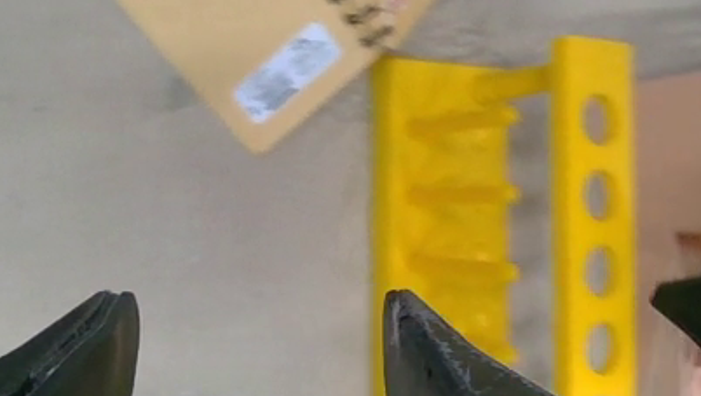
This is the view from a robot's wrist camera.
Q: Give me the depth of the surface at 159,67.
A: Approximately 0.316 meters.
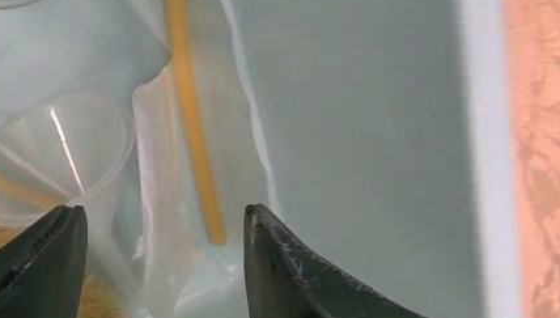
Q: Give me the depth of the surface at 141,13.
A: Approximately 0.222 meters.
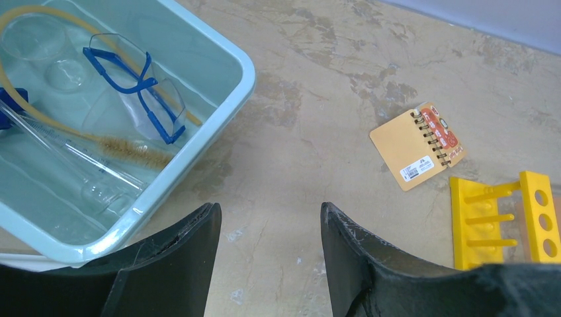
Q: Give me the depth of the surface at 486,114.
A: Approximately 0.517 meters.
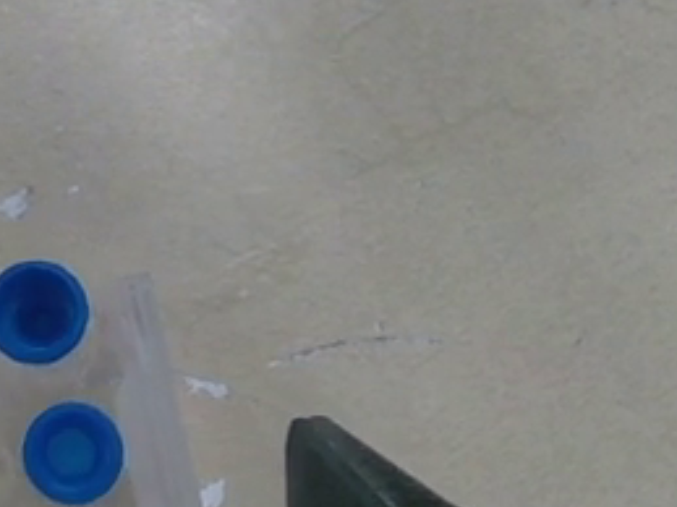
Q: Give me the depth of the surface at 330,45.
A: Approximately 0.248 meters.
